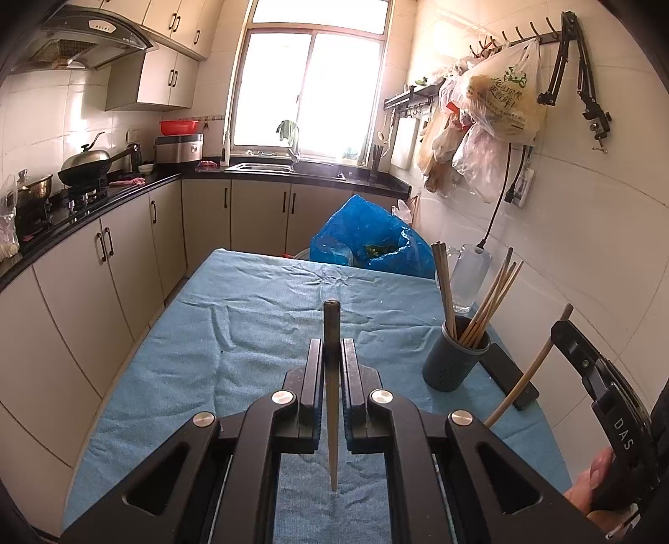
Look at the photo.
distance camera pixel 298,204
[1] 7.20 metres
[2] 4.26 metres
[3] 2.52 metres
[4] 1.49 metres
[4] 1.49 metres

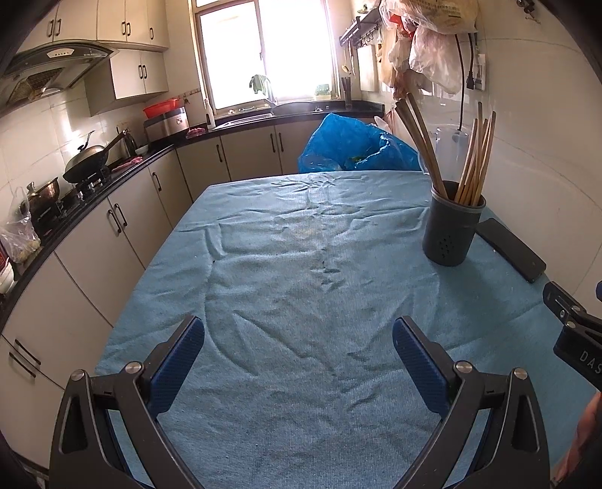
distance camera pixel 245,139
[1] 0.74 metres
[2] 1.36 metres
[2] 1.36 metres

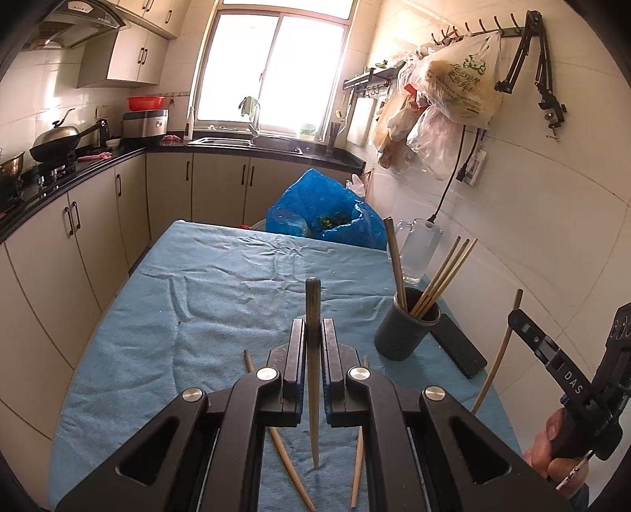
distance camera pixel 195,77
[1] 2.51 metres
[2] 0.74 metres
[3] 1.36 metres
[3] 1.36 metres

